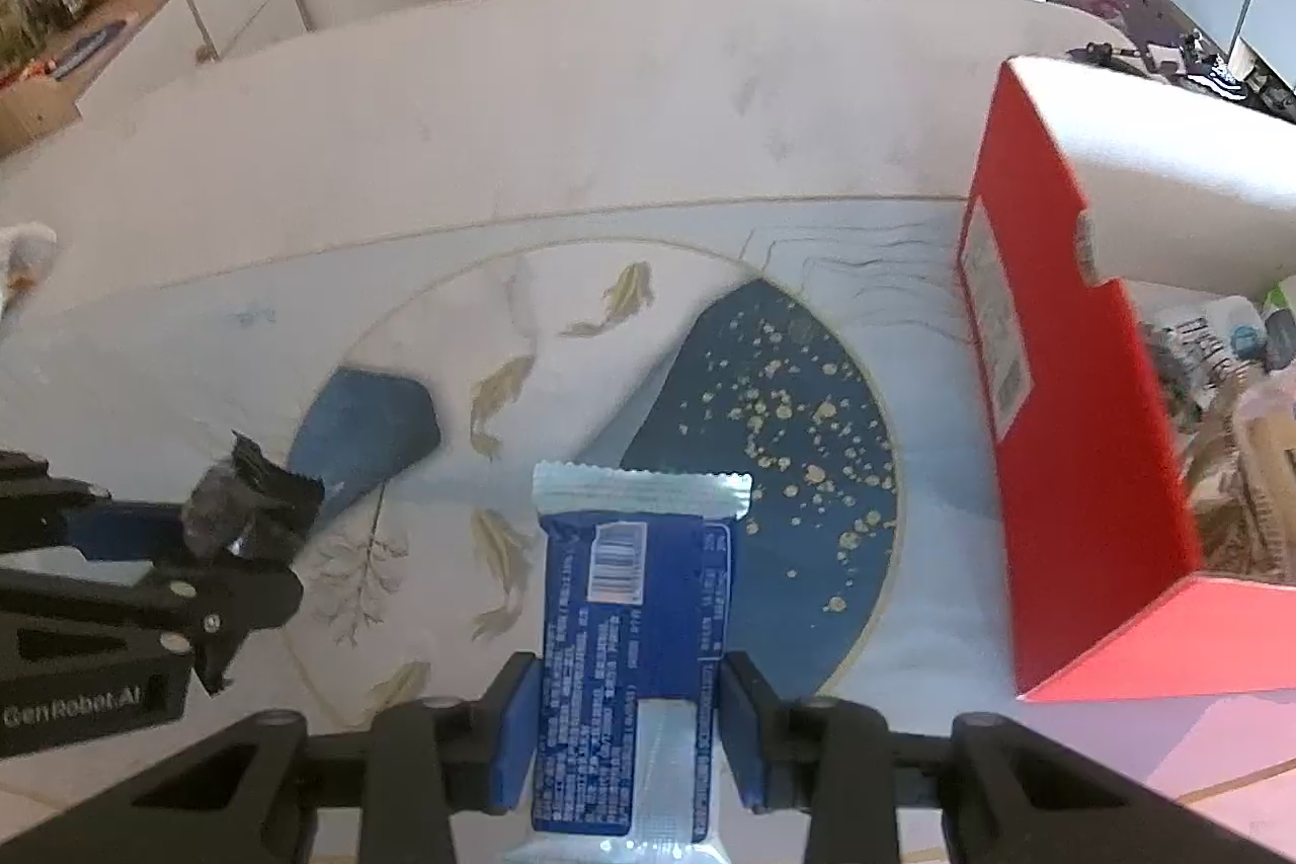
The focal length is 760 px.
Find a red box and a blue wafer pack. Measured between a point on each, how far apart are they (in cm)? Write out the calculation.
Red box: pixel (1102, 173), depth ≈ 25.0 cm
Blue wafer pack: pixel (640, 549), depth ≈ 12.9 cm
Offset in the image plane ≈ 23.6 cm
Depth offset = 25.0 - 12.9 = 12.1 cm
Total distance = sqrt(offset in the image plane^2 + depth offset^2) = sqrt(23.6^2 + 12.1^2) = 26.5 cm
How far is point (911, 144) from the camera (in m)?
0.332
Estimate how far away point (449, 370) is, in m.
0.271
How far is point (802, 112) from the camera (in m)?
0.346
